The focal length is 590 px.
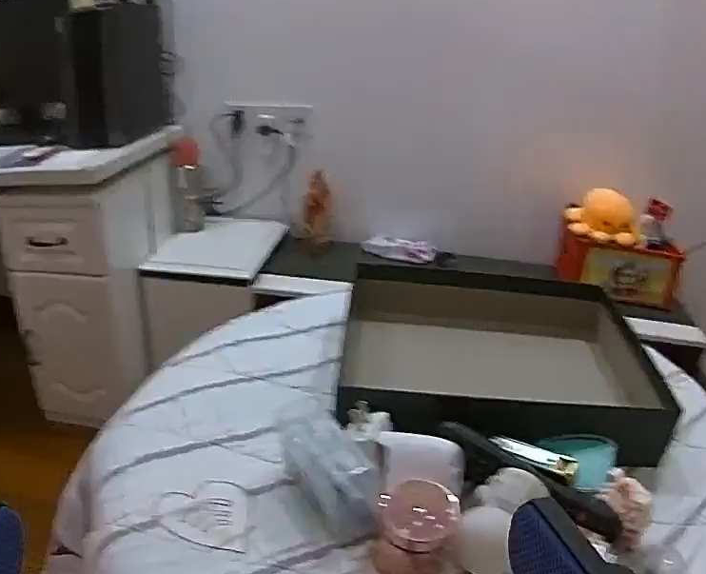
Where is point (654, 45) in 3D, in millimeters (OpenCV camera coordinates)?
(869, -683, 1398)

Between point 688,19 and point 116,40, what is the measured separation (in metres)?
1.547

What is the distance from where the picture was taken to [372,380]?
0.518 metres

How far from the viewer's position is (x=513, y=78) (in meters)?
1.499

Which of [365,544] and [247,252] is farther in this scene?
[247,252]

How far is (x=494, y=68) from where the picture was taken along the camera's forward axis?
1.492m

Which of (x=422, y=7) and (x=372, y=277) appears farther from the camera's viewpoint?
(x=422, y=7)

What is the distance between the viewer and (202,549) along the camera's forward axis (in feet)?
1.064

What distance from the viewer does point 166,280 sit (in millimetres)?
1413

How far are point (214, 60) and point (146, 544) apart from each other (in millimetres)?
1502

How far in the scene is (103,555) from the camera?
320 millimetres

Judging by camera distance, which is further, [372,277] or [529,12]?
[529,12]

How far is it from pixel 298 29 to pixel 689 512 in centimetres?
148.6

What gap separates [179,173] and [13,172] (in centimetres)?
49.0

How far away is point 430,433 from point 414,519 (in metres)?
0.114

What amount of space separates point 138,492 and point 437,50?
1427mm

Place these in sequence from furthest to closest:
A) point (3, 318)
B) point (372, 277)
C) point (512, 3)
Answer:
point (3, 318)
point (512, 3)
point (372, 277)

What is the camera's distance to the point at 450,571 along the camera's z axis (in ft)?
1.068

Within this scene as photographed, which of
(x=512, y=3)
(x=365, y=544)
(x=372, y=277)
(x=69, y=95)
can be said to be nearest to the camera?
(x=365, y=544)

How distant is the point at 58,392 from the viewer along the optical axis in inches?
55.99

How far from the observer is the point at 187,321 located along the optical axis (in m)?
1.459

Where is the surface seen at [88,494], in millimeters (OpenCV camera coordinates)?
(-191, 152, 379)

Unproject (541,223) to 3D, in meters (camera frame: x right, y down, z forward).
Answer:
(0.554, -0.189, 1.645)
